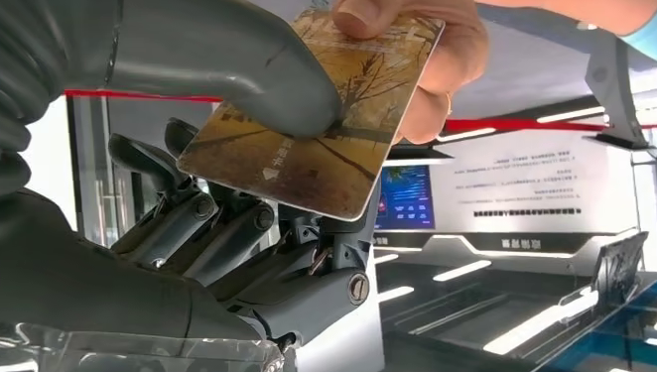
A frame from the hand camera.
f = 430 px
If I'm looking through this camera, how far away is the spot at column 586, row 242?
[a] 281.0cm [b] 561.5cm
[b] 561.5cm
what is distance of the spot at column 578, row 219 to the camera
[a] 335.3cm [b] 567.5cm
[b] 567.5cm
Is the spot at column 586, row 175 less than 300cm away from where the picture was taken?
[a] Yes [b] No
[b] No
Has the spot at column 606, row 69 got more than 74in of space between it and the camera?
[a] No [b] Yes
[b] Yes
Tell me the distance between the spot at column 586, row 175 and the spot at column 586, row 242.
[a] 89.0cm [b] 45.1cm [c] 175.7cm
[a] 89.0cm
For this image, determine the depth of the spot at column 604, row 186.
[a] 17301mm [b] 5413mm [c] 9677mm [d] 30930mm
[b] 5413mm
